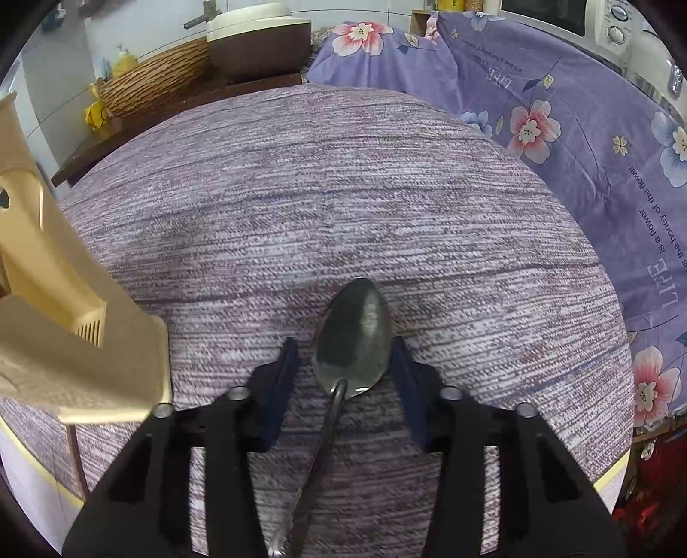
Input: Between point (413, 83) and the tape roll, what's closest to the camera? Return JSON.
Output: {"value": null}
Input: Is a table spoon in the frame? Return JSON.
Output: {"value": true}
